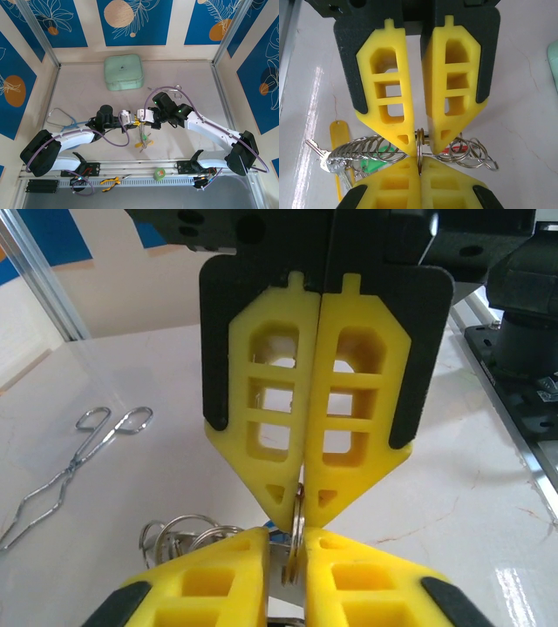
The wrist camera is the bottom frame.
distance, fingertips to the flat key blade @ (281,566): 6mm.
